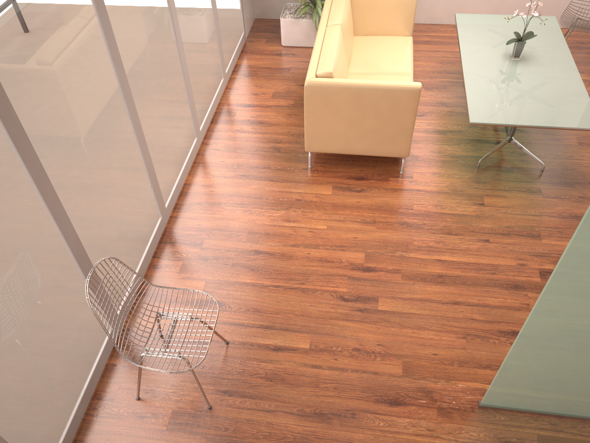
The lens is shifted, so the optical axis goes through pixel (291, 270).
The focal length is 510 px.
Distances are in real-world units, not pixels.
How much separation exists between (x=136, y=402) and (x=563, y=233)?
10.6 ft

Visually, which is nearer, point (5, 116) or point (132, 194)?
point (5, 116)

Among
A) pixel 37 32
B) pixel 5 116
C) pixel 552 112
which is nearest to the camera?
pixel 5 116

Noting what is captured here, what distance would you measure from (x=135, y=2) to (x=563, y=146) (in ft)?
12.0

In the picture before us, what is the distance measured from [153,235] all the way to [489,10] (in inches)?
189

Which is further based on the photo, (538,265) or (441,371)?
(538,265)

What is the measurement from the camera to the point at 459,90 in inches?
201

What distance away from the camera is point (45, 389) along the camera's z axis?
2.56 metres

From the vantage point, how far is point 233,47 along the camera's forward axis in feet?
17.9

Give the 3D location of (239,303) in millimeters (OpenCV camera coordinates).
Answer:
(-351, 223, 3471)

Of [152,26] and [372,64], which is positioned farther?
[372,64]

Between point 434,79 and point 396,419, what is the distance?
379cm

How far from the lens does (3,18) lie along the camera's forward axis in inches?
80.6

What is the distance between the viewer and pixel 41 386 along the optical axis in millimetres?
2532

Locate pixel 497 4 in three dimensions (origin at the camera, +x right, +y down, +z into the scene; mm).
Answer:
(2358, -3042, 5810)

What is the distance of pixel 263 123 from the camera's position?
4855 millimetres

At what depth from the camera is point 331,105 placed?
390 cm

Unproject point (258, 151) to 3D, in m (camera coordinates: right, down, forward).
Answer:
(-0.29, -1.07, 4.57)

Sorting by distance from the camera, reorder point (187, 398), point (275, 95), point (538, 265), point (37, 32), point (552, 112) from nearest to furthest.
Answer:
point (37, 32)
point (187, 398)
point (538, 265)
point (552, 112)
point (275, 95)

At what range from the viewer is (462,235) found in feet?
12.5

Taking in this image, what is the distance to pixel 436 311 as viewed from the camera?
3373 mm

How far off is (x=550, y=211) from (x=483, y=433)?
199cm

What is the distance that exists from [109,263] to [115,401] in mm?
830
